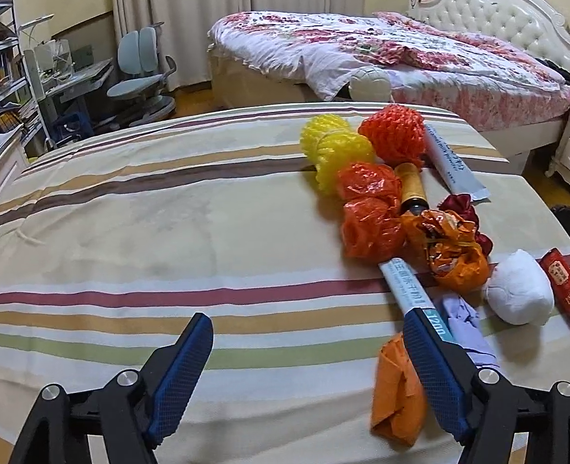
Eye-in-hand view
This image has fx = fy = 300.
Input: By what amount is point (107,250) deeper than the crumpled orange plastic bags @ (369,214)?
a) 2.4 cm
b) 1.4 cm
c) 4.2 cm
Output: c
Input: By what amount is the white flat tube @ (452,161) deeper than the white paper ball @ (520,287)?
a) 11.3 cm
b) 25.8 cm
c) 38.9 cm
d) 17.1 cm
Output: a
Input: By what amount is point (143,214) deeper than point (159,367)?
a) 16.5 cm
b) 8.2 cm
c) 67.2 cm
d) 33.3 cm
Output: a
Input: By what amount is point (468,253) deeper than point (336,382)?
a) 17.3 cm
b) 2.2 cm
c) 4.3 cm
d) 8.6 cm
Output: b
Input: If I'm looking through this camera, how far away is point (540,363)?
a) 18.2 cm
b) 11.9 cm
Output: b
